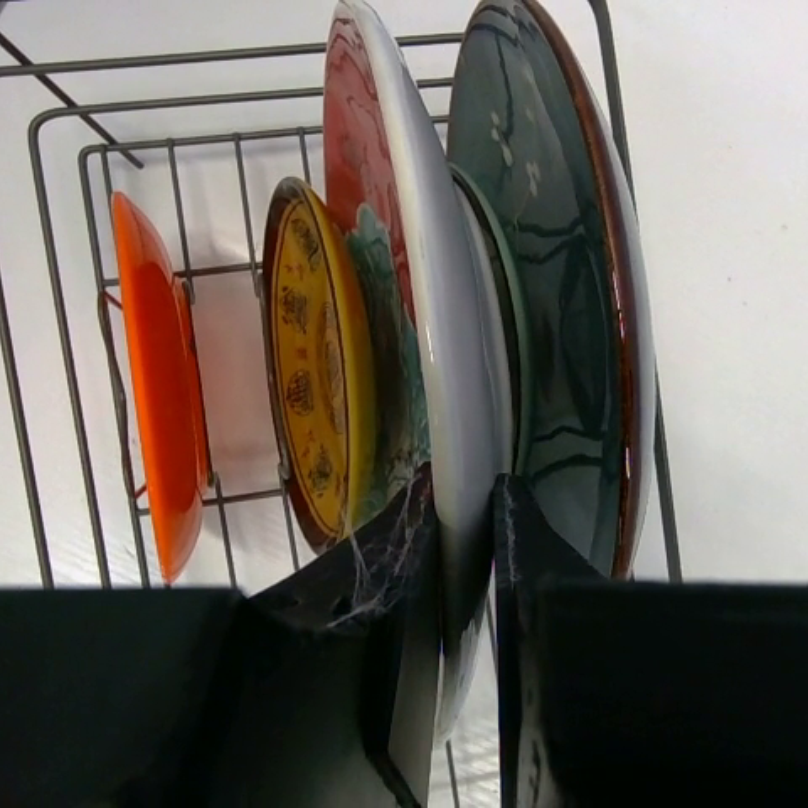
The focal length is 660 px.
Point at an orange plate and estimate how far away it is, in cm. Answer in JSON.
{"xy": [152, 295], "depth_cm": 21.6}
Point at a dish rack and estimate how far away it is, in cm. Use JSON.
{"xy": [103, 160], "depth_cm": 32.2}
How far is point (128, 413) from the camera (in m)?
0.330
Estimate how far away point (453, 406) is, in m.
0.127
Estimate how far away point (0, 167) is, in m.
0.320
